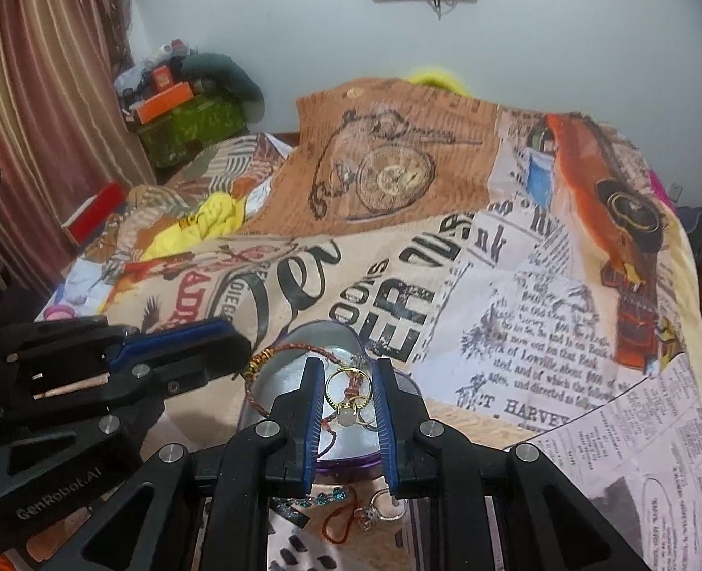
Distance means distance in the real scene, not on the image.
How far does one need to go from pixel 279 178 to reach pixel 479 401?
540mm

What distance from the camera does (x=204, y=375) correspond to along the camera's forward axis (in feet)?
0.34

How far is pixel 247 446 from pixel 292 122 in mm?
1691

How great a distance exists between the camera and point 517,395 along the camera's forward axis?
172mm

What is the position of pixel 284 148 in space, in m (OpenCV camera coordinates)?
(-0.196, -0.409, 0.856)

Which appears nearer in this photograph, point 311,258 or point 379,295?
point 379,295

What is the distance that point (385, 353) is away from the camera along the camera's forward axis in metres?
0.22

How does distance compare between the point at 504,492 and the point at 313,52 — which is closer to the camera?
the point at 504,492

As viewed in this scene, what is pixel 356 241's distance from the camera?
0.31 metres

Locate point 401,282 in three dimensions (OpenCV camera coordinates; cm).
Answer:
(3.9, -0.2, 24.1)

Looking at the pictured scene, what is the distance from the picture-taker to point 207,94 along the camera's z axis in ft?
3.96

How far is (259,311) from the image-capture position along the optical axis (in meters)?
0.27

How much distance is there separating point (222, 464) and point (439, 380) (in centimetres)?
16.0

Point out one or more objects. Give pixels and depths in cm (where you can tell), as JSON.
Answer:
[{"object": "silver ring", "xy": [384, 510]}, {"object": "bedspread", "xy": [531, 311], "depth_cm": 21.2}, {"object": "woven bracelet", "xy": [261, 359]}, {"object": "blue-stoned chain", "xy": [323, 499]}, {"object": "purple tin", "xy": [348, 457], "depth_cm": 13.4}, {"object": "red cord", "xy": [341, 526]}]

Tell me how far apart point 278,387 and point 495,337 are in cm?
14.9

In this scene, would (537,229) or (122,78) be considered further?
(122,78)

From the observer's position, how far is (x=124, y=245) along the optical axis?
0.68 meters

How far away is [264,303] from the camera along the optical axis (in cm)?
27.3
